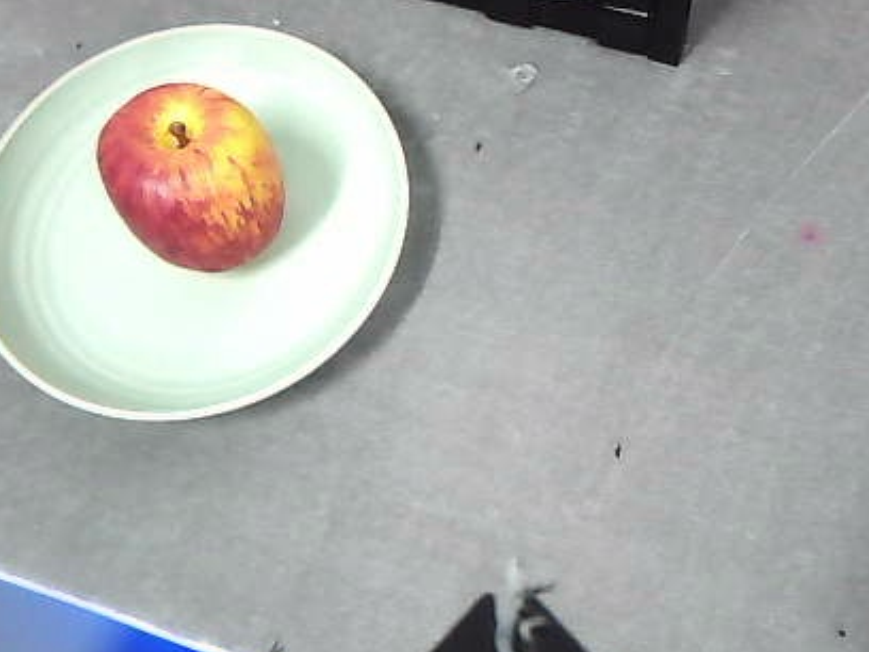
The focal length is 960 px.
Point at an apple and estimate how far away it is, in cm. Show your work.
Location: (192, 175)
Opposite edges: (120, 214), (269, 140)
Apparent span = √((269 − 120)² + (214 − 140)²) = 166 px
True span ≈ 6.7 cm
Distance = focal length × true span / apparent span = 960 × 6.7 / 166 = 38.7 cm
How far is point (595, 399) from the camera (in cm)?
41.2
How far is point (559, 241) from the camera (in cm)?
43.7
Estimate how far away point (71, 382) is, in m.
0.408
